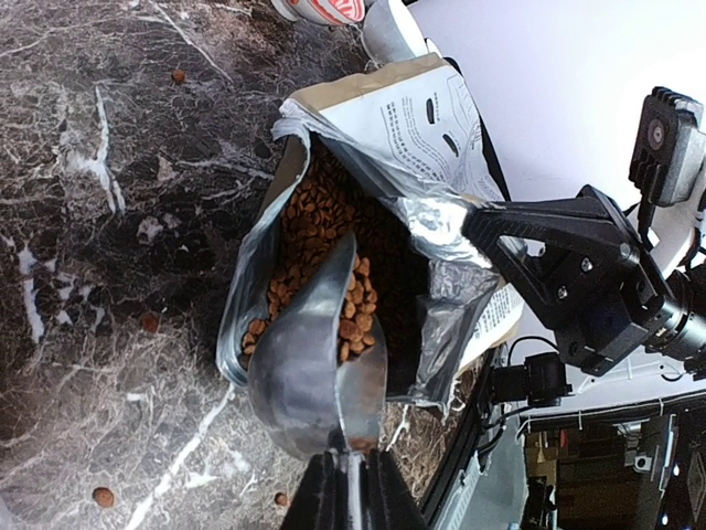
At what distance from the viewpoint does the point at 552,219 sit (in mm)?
166

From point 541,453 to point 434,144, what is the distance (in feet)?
14.737

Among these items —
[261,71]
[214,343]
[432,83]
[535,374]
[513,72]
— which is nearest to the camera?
[214,343]

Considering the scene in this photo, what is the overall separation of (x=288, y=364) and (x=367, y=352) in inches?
2.75

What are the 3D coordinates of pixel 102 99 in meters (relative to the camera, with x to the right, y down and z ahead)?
(-0.126, -0.087, 0.157)

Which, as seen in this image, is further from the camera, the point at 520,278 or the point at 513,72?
the point at 513,72

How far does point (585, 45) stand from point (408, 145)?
0.641m

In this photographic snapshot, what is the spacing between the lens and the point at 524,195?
27.26 inches

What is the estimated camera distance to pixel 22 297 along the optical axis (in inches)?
4.53

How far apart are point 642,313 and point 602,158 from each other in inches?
24.16

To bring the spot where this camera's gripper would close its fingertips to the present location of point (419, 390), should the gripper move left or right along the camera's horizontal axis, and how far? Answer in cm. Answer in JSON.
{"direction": "right", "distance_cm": 3.8}

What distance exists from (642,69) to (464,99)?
573mm

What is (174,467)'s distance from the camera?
15.5cm

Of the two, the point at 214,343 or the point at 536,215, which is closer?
the point at 536,215

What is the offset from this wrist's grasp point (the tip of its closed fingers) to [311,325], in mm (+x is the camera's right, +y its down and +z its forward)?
(-11, -38, 11)

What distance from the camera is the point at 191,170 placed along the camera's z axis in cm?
20.2

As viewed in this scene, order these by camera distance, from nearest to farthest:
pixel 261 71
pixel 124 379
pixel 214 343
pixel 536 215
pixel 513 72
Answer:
pixel 124 379 → pixel 536 215 → pixel 214 343 → pixel 261 71 → pixel 513 72

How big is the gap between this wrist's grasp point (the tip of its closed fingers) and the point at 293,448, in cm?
1.7

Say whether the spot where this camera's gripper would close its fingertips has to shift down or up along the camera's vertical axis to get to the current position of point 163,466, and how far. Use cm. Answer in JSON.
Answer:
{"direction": "down", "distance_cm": 4.2}

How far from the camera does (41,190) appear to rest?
127 mm

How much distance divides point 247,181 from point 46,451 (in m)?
0.194

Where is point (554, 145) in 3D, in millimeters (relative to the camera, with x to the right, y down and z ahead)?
(410, -235, 633)

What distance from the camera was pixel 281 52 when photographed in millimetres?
297

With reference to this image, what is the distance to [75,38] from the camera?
14.2 centimetres

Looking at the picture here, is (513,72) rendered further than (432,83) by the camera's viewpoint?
Yes

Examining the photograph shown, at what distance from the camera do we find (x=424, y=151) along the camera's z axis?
0.225 m

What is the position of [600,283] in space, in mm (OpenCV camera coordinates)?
(130, 8, 161)
